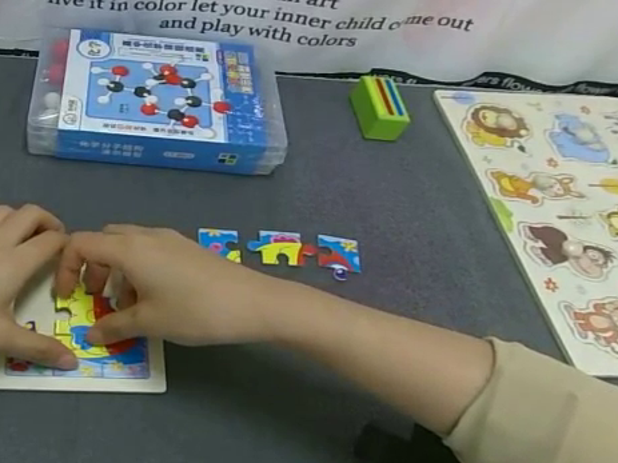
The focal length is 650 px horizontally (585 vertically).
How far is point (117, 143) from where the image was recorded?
0.479m

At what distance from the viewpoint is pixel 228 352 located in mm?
435

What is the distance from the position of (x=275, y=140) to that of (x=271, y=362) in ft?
0.606

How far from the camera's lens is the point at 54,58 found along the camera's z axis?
49.7 cm

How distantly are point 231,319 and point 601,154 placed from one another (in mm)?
450

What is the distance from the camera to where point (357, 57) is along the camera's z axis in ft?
2.129

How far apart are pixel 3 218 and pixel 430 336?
0.255m

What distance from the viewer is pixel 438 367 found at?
34.5 cm

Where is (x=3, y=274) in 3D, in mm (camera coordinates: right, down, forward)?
(-172, 30, 350)

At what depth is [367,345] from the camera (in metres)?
0.346

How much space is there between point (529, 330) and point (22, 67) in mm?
459

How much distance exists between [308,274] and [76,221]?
0.175 metres

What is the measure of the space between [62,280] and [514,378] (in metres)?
0.247

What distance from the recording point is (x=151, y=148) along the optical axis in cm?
49.0

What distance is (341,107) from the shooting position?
0.619 meters

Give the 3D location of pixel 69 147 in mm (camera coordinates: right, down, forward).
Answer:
(-177, -71, 470)

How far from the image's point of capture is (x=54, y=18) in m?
0.518

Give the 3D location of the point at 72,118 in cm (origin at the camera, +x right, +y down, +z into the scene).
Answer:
(-17.2, -9.4, 46.2)
